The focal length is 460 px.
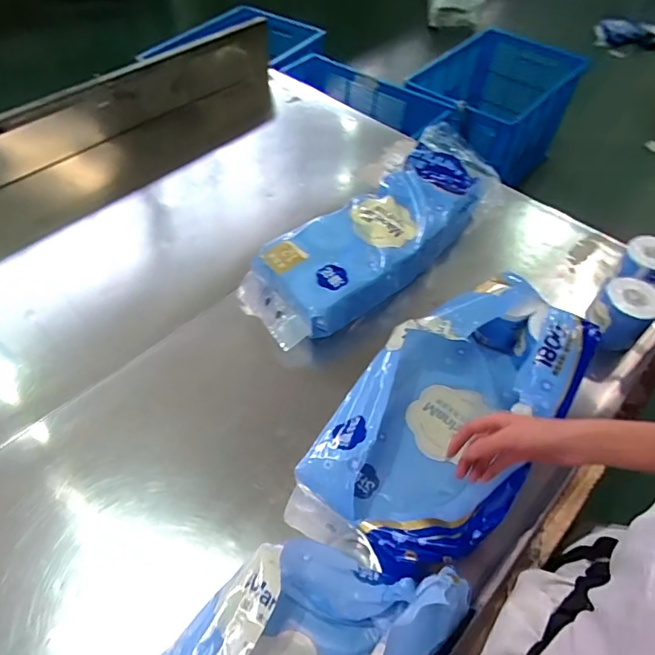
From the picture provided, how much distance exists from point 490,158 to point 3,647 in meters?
2.200

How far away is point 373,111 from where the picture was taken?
203.5 centimetres

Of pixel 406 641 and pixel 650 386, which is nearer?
pixel 406 641

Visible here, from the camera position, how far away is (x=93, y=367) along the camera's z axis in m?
1.024

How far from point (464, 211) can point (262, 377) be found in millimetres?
604

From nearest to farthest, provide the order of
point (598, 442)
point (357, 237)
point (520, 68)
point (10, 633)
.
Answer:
point (598, 442)
point (10, 633)
point (357, 237)
point (520, 68)

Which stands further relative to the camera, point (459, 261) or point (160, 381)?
point (459, 261)

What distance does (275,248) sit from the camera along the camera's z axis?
3.101ft

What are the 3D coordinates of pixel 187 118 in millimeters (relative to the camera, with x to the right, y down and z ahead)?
(-445, -663, 1483)

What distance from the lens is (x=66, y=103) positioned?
1.164 meters

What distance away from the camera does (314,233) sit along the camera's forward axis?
0.974 metres

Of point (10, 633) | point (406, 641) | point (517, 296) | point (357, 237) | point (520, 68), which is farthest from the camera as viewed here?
point (520, 68)

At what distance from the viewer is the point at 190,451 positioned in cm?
78.3

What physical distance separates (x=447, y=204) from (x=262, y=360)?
1.755 feet

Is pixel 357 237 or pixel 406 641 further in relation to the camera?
pixel 357 237

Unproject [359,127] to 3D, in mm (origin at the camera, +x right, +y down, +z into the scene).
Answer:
(92, -579, 1363)

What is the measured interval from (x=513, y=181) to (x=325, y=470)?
1.977m

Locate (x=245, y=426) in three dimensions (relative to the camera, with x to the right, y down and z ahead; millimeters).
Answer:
(-151, 182, 842)

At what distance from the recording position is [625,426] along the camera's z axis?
497mm

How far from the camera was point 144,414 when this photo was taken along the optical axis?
802 mm

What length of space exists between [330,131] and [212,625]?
4.181ft

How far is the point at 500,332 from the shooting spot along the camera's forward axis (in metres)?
0.911

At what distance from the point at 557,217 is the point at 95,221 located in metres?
1.195
